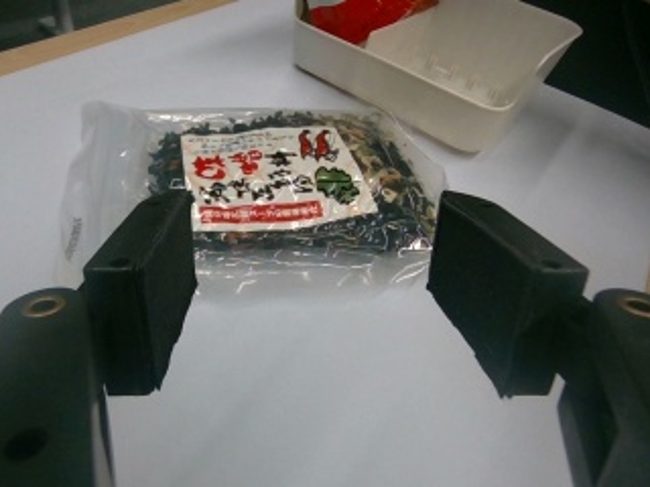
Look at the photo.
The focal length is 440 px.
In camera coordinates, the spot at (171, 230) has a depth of 87 mm.
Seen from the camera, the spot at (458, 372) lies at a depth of 255 mm.
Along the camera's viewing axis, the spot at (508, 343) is 84 mm out.
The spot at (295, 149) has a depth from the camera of 321 mm.
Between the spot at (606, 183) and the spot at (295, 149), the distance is 292 mm.
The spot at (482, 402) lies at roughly 246 mm from the camera.
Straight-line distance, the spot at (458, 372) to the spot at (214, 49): 387 mm.
